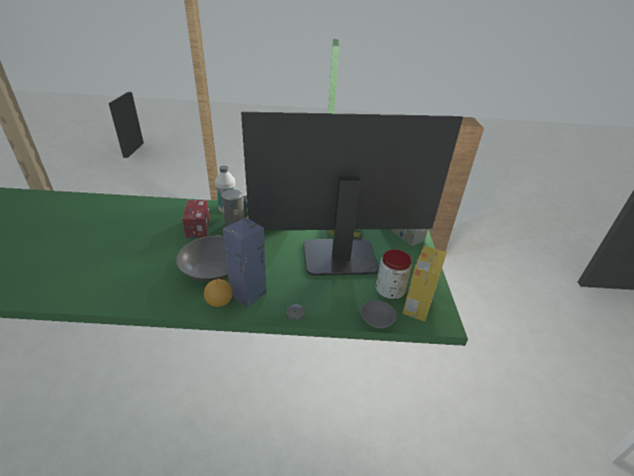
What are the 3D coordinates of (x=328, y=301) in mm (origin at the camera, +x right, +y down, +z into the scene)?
(31, 172, 1005)

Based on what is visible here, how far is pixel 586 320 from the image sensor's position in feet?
7.277

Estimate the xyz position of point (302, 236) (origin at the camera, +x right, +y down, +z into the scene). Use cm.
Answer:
(-4.8, -0.5, 124.4)

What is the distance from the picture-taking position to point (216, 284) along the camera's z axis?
94.6 cm

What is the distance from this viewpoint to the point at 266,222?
1.060 m

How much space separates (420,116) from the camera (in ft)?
3.015

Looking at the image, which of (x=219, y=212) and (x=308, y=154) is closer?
(x=308, y=154)

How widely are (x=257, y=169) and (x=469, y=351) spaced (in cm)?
161.5

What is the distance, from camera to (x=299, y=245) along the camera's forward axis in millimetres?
1203

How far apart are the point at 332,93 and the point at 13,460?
7.942ft

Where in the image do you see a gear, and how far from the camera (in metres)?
(295, 312), 0.955 metres

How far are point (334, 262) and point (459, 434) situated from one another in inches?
42.90

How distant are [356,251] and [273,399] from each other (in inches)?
37.14

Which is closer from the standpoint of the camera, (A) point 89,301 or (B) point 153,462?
(A) point 89,301

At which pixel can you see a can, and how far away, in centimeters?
(232, 206), 120.0 centimeters

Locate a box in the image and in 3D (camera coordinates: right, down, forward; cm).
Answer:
(246,260), at (-16.9, 5.3, 89.2)

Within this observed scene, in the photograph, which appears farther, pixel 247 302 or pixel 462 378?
pixel 462 378

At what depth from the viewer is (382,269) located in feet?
3.240

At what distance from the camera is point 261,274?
96.2 centimetres

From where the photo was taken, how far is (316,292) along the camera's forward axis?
1.034 m

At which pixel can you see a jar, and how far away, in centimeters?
(393, 274), 96.9 centimeters
